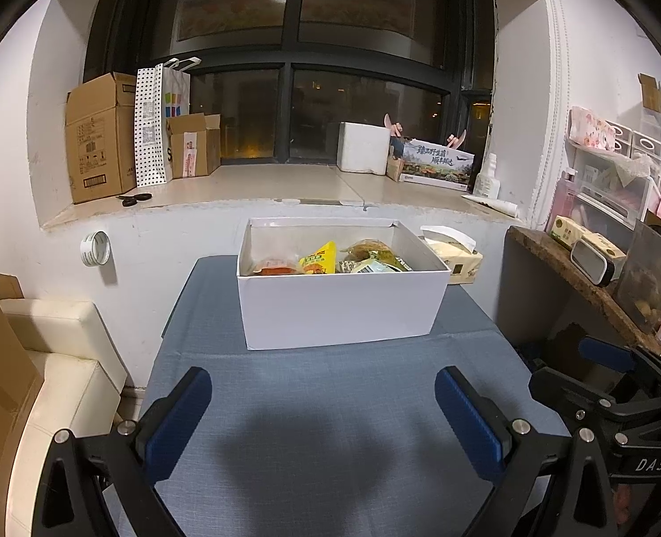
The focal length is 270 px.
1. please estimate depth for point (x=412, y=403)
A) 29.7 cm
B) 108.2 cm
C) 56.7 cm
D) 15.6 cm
A
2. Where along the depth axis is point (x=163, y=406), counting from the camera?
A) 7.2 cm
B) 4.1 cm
A
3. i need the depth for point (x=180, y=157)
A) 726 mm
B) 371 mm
A
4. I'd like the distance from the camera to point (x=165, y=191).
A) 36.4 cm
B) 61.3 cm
B
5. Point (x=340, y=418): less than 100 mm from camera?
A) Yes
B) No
B
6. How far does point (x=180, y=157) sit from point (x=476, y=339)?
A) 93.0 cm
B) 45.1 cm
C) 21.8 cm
A
